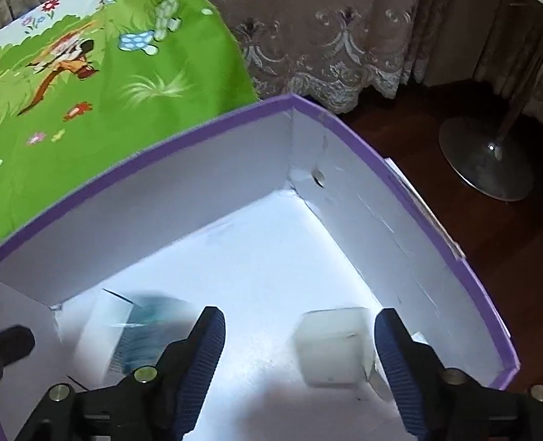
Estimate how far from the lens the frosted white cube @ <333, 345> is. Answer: 23.9 cm
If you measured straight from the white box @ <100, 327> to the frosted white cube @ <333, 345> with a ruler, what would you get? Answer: 19.0 cm
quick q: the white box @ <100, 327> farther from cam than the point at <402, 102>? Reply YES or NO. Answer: NO
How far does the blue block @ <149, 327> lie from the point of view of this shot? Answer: 23.9 cm
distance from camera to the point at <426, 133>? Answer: 104.4 cm
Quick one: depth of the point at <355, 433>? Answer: 20.0 cm
